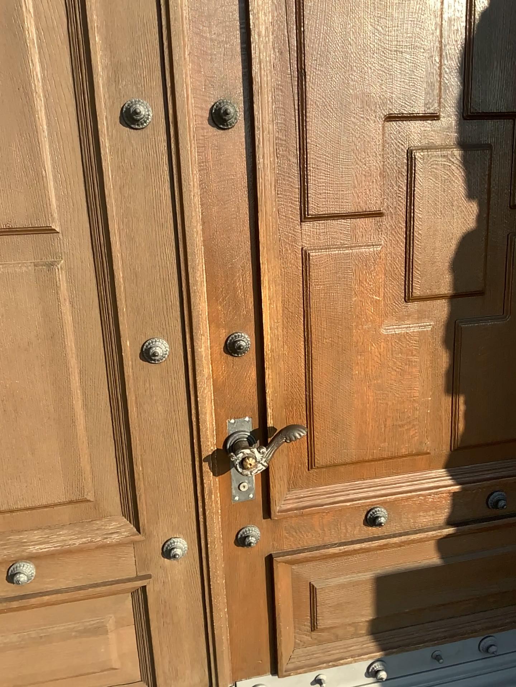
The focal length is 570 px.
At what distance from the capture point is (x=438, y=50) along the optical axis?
52.6 inches

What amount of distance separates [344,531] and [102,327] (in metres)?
0.85

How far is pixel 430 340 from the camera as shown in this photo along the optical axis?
1495mm

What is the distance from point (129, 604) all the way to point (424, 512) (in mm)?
838

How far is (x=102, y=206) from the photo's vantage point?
1251 mm

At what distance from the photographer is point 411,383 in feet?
4.96

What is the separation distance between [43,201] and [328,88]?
68 centimetres

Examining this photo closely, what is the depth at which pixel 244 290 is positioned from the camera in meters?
1.36

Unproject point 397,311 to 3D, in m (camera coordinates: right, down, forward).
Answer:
(0.36, -0.06, 1.46)

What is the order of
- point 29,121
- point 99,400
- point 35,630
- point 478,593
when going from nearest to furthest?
point 29,121 → point 99,400 → point 35,630 → point 478,593

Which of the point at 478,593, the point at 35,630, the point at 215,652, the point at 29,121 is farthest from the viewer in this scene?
the point at 478,593

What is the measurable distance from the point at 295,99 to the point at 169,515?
1.05 meters

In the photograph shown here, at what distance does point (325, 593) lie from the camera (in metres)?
1.62

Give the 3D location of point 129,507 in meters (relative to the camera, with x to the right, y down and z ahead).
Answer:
(-0.32, 0.43, 1.42)

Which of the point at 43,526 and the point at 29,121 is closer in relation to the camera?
the point at 29,121

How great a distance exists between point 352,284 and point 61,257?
69 cm

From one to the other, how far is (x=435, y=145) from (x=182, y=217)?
2.08ft

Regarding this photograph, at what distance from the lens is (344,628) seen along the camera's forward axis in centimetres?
166

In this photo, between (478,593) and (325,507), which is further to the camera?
(478,593)

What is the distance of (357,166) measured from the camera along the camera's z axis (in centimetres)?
135

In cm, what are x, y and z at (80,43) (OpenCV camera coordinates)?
(-36, -60, 117)

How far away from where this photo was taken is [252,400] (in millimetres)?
1426
